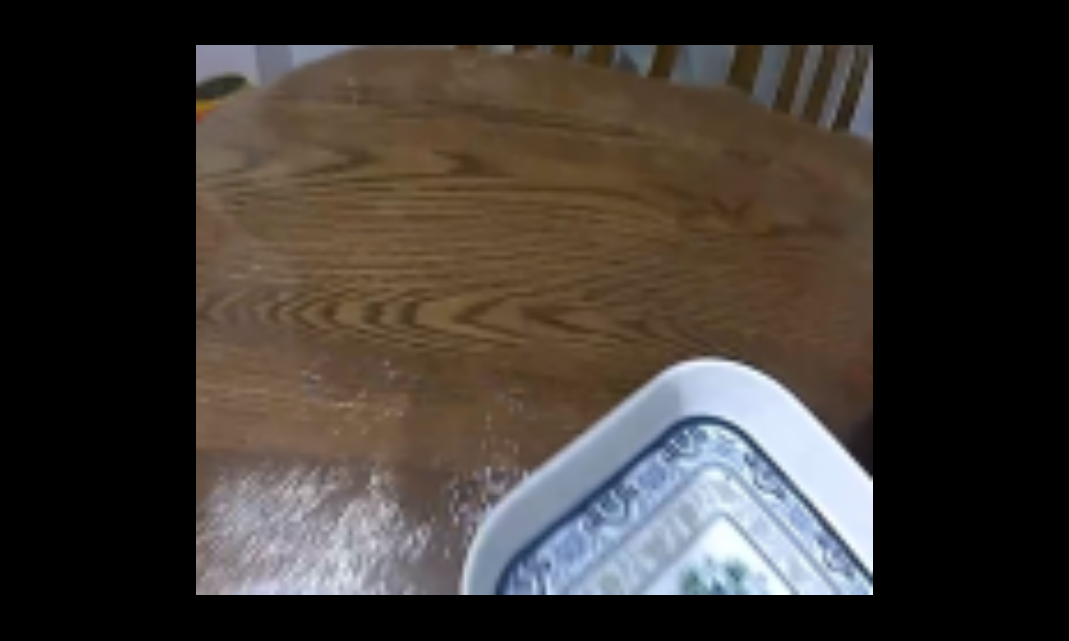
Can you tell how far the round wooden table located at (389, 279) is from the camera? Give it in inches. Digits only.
9.6
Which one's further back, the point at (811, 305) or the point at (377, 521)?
point at (811, 305)
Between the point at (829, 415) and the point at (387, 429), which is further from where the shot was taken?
point at (829, 415)
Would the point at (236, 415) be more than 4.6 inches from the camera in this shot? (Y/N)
Y
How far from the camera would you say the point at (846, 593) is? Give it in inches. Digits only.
7.1
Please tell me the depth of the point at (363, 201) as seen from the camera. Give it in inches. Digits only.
10.8
